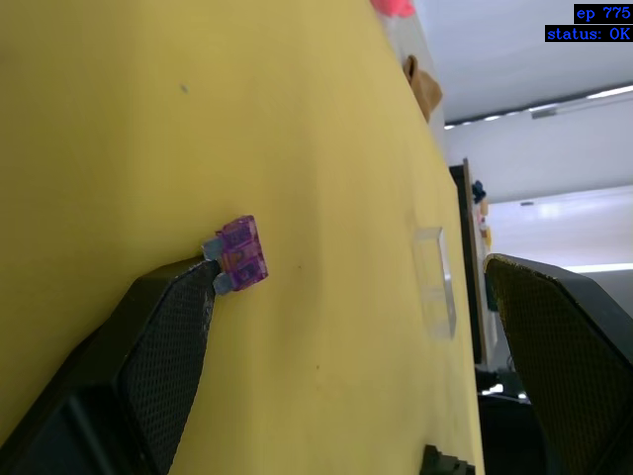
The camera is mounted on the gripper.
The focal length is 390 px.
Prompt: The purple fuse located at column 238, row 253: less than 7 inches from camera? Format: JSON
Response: {"result": true}

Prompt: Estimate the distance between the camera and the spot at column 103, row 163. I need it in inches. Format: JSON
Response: {"result_in": 3.1}

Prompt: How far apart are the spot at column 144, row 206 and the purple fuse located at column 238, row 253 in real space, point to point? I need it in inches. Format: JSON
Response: {"result_in": 1.0}

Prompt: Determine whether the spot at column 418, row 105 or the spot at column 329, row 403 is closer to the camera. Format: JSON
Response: {"result": "spot at column 329, row 403"}

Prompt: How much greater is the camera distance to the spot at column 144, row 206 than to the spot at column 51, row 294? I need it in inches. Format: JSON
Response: {"result_in": 0.9}

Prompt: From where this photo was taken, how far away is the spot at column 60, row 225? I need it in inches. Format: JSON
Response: {"result_in": 2.8}

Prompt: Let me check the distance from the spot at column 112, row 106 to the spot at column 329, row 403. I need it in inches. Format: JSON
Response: {"result_in": 4.8}

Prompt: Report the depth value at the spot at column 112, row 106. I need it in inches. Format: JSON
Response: {"result_in": 3.3}

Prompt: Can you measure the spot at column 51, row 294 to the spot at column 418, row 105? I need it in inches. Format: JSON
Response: {"result_in": 20.3}

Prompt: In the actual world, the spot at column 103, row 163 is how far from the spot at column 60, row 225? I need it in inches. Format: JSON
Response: {"result_in": 0.7}

